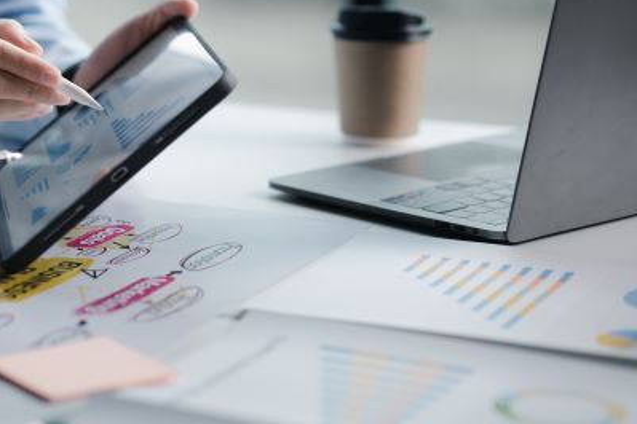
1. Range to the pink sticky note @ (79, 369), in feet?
3.4 feet
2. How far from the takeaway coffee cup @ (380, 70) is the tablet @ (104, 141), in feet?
1.2 feet
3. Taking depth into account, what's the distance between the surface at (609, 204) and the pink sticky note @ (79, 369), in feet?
1.4 feet
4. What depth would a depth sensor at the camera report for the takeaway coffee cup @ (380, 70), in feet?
5.0 feet
